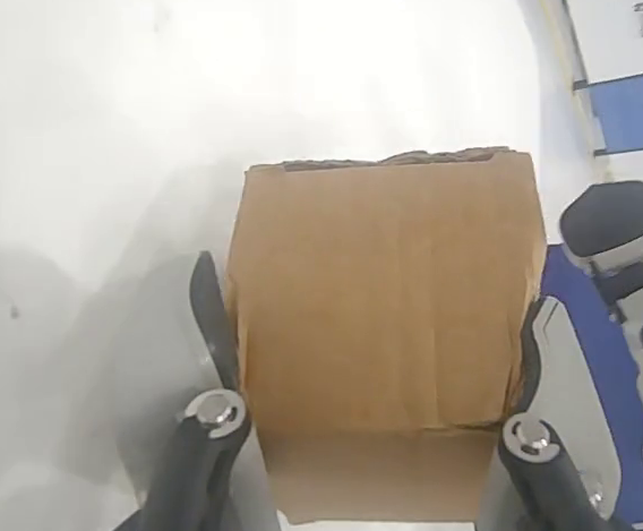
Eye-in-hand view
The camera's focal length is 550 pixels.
Going by depth from the camera, is pixel (255, 5) the nearer one relative to pixel (431, 311)? Return a boolean.
Answer:
False
What depth would a depth sensor at the camera report for pixel (212, 248)? Reply in plain English.
Answer:
Estimated at 18.8 cm.
Between pixel (569, 120) and pixel (465, 180), how far is it? Reply in plain English.
Answer:
Estimated: 480.2 cm.
Pixel (569, 120) is it farther from camera than pixel (262, 264)? Return a boolean.
Answer:
True
What is the true 3D distance from pixel (212, 248) to pixel (262, 264)? Reply in plain English.
Answer:
Estimated: 6.5 cm.
How far away does pixel (465, 180) sit from the point where this was shot? Reply in plain English.
Answer:
Somewhere near 13.2 cm.
What's the z-distance of pixel (521, 239) from the camera? Reply in plain English.
Answer:
Approximately 12.4 cm.
